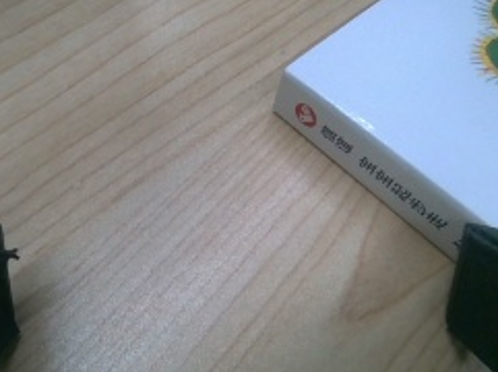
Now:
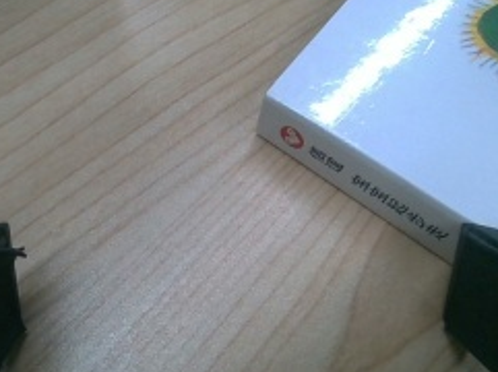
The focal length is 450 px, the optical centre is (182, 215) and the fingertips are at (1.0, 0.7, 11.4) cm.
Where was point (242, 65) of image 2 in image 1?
[254, 33]
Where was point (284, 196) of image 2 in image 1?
[291, 171]
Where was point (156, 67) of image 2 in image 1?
[170, 34]
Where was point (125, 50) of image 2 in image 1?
[140, 19]
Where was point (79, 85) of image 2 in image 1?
[96, 51]
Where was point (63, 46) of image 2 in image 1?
[80, 15]
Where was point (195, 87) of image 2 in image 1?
[208, 54]
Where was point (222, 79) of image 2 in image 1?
[235, 46]
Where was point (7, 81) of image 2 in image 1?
[26, 47]
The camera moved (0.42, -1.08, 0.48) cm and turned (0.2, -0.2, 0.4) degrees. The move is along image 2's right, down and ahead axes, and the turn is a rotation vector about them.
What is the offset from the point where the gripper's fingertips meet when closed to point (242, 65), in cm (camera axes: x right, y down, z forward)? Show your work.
In image 1: (254, 33)
Lens distortion: small
Corrected for the turn = (254, 33) rotated by (-0.2, 0.2, -0.4) degrees = (254, 34)
Shift in y = 34 - 65 = -31 px
Pixels from centre = 34 - 215 = -181 px
Depth = (focal length * move down - pixels from centre * move ahead) / shift = (450 * (-1.08) - (-181) * 0.48) / (-31) = (-486 - (-86.88)) / (-31) = -399.12 / (-31) = 12.9 cm
Right of the camera = (x - centre x) * depth / focal length = (242 - 182) * 12.9 / 450 = 1.7 cm
Down from the camera = (y - centre y) * depth / focal length = (65 - 215) * 12.9 / 450 = -4.3 cm
From the fingertips = (right, down, depth) - fingertips = (1.7, -4.3, 12.9) - (1.0, 0.7, 11.4) = (0.7, -5.0, 1.5) cm
Would the fingertips close on that exact spot? no
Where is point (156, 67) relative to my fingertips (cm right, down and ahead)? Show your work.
In image 1: (170, 34)
Lens distortion: small
Corrected for the turn = (170, 34) rotated by (-0.2, 0.2, -0.4) degrees = (170, 36)
Shift in y = 36 - 67 = -31 px
Pixels from centre = 36 - 215 = -179 px
Depth = (focal length * move down - pixels from centre * move ahead) / shift = (450 * (-1.08) - (-179) * 0.48) / (-31) = (-486 - (-85.92)) / (-31) = -400.08 / (-31) = 12.9 cm
Right of the camera = (x - centre x) * depth / focal length = (156 - 182) * 12.9 / 450 = -0.7 cm
Down from the camera = (y - centre y) * depth / focal length = (67 - 215) * 12.9 / 450 = -4.2 cm
From the fingertips = (right, down, depth) - fingertips = (-0.7, -4.2, 12.9) - (1.0, 0.7, 11.4) = (-1.7, -4.9, 1.5) cm
Would the fingertips close on that exact spot? no
